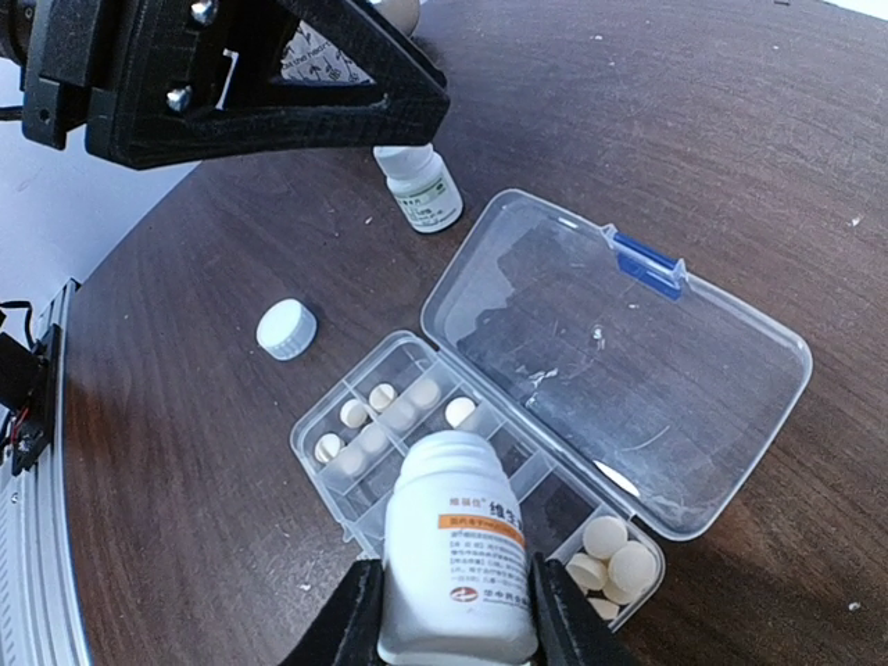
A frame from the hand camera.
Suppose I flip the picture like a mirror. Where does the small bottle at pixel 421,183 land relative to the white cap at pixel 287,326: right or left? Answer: left
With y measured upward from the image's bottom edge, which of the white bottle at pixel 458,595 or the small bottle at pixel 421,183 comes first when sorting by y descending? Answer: the small bottle
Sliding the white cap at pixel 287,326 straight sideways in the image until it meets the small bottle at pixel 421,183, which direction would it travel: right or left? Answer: right
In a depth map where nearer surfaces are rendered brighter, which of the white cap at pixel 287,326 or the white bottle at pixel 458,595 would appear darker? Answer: the white cap
